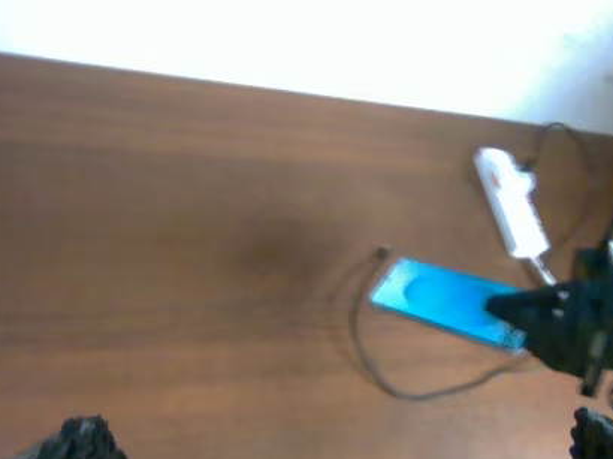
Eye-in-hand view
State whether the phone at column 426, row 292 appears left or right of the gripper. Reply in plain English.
Right, that's it.
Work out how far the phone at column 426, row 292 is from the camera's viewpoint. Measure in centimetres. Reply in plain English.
45.9 cm from the camera.
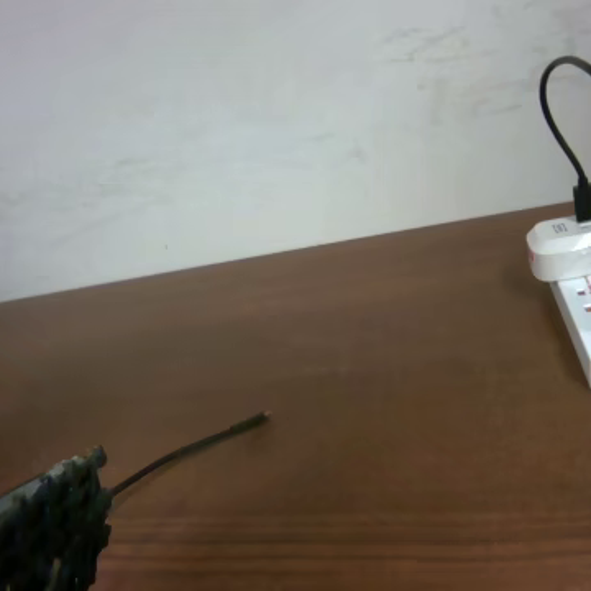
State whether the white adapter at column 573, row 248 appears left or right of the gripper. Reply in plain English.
Right, that's it.
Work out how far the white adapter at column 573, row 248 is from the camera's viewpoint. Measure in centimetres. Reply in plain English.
39.4 cm from the camera.
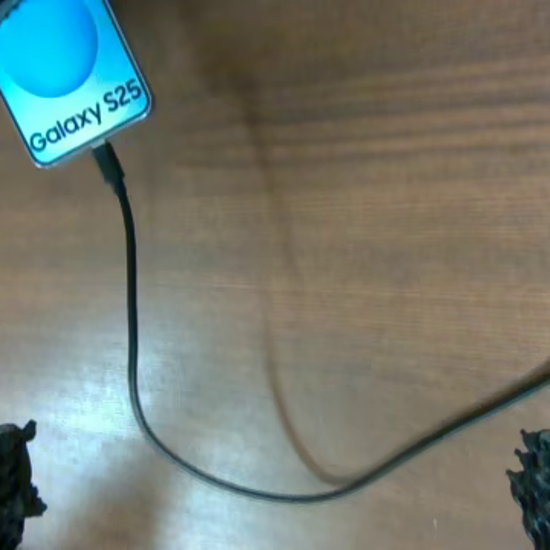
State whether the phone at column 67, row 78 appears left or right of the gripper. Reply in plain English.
Left, that's it.
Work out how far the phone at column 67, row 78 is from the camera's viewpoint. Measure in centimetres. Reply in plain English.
23.6 cm from the camera.
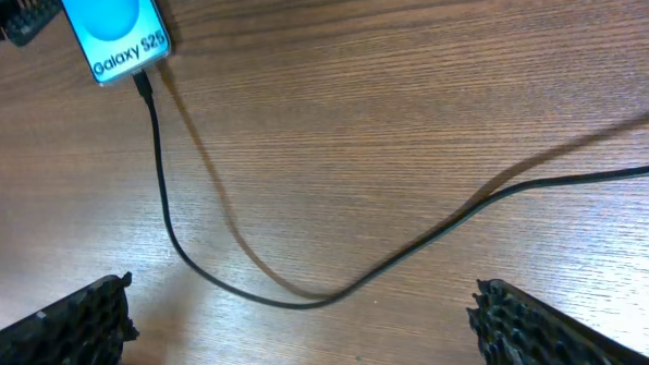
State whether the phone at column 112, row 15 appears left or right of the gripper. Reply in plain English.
Left, that's it.
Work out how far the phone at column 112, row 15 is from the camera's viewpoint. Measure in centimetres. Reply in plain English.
25.6 cm from the camera.
